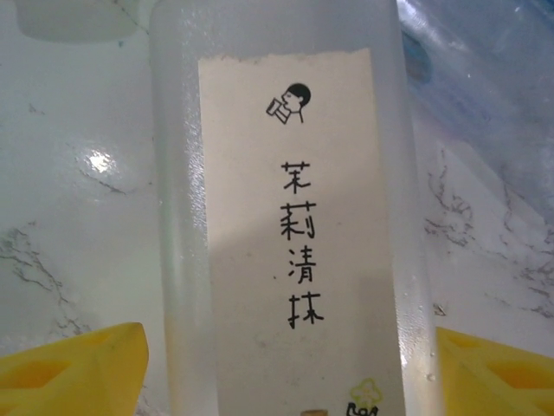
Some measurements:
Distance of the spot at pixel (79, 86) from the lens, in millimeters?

It's roughly 123 millimeters from the lens.

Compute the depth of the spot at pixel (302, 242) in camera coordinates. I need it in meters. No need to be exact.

About 0.06 meters.

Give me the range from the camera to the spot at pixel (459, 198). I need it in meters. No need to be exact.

Somewhere near 0.12 meters.

